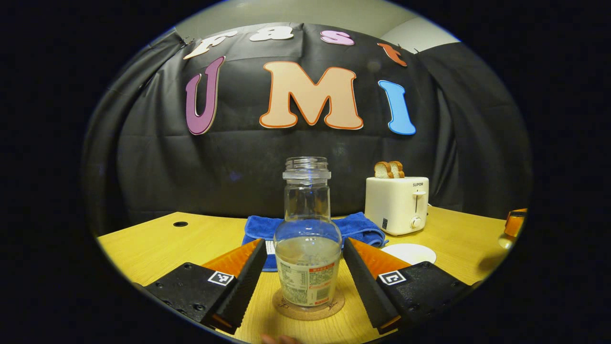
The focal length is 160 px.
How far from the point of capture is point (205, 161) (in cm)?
44.1

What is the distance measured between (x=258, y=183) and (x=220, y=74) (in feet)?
1.671

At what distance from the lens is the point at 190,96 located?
0.384 meters

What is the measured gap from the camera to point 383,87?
0.484m

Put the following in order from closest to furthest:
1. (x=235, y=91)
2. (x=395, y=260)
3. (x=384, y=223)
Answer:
(x=395, y=260) → (x=384, y=223) → (x=235, y=91)

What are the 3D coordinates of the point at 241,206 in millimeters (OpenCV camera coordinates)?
(-216, 119, 477)

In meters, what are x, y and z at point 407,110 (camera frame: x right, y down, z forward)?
(0.450, -0.326, 0.499)

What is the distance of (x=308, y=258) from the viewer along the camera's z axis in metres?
0.097

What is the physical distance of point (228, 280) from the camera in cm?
6.2

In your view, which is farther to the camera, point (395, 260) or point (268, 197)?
point (268, 197)

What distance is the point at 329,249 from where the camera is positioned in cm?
10.2

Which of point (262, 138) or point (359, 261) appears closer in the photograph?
point (359, 261)

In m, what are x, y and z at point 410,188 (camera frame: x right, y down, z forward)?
(0.241, 0.033, 0.286)

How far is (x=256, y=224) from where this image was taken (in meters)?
0.341

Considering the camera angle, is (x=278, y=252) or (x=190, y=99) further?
(x=190, y=99)

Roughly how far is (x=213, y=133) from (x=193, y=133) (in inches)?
3.77

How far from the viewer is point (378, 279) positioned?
0.215ft

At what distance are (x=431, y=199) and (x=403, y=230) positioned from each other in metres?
0.394

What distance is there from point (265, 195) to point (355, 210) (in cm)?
31.4

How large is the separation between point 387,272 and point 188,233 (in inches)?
17.65

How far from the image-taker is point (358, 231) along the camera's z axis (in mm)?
279

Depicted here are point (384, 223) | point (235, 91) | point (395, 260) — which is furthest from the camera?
point (235, 91)

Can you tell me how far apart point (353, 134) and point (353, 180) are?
0.176m
